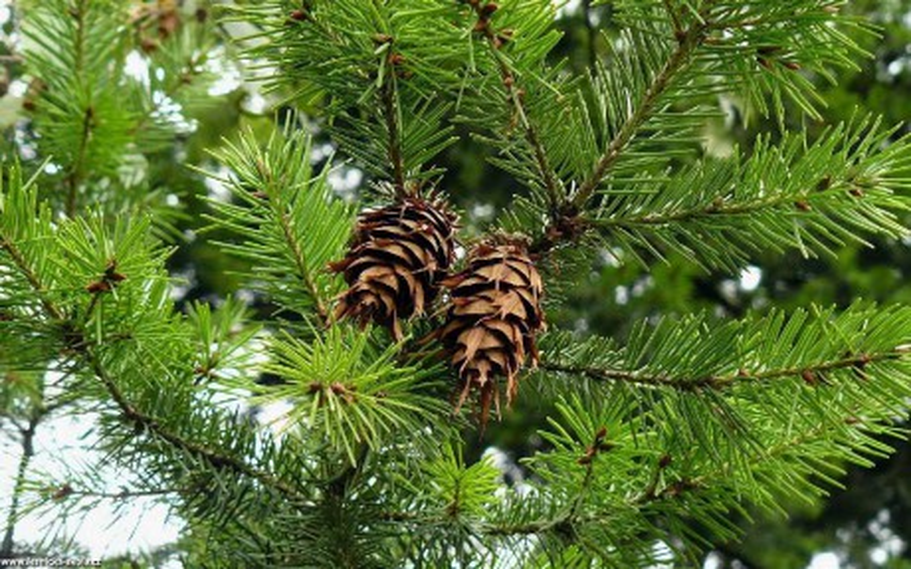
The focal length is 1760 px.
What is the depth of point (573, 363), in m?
0.717
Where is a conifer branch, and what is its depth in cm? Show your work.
Position in the image: (717, 379)
Opposite edges: (543, 367), (900, 355)
Apparent size = sqrt((900 - 543)^2 + (367 - 355)^2) = 357 px
Real size: about 14.2 cm
Distance from the camera = focal length * real size / apparent size = 1760 * 14.2 / 357 = 70.0 cm
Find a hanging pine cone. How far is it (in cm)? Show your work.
Position in the image: (494, 320)
Opposite edges: (482, 423), (504, 242)
Apparent size = sqrt((504 - 482)^2 + (423 - 242)^2) = 182 px
Real size: about 6.7 cm
Distance from the camera = focal length * real size / apparent size = 1760 * 6.7 / 182 = 64.8 cm
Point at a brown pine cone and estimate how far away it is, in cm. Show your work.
Position in the image: (397, 262)
Opposite edges: (357, 320), (438, 199)
Apparent size = sqrt((438 - 357)^2 + (320 - 199)^2) = 146 px
Real size: about 5.5 cm
Distance from the camera = focal length * real size / apparent size = 1760 * 5.5 / 146 = 66.3 cm
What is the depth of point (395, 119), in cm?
70.7
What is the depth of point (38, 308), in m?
0.676
